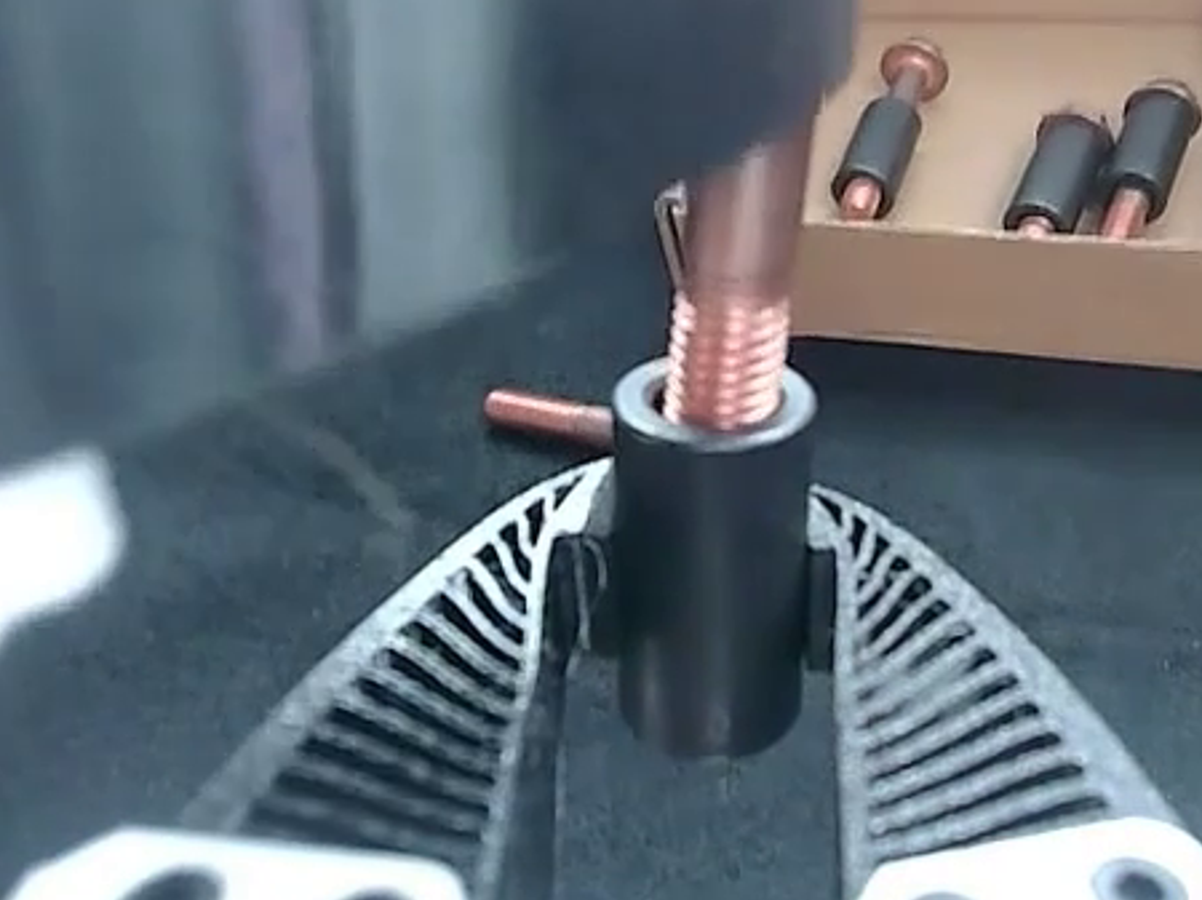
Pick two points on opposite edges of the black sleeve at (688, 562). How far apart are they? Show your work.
Physical span ≈ 2.0 cm
Edges: (606, 558), (808, 568)
Span in the image = √((808 - 606)² + (568 - 558)²) = 202 px
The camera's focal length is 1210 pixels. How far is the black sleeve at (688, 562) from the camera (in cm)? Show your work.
Distance = focal length × physical span / span in the image = 1210 × 2.0 / 202 = 12.0 cm
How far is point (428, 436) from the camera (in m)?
0.314
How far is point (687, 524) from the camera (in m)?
0.113
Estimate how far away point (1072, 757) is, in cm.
9.0
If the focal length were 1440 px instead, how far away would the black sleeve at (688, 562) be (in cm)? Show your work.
Distance = focal length × physical span / span in the image = 1440 × 2.0 / 202 = 14.3 cm
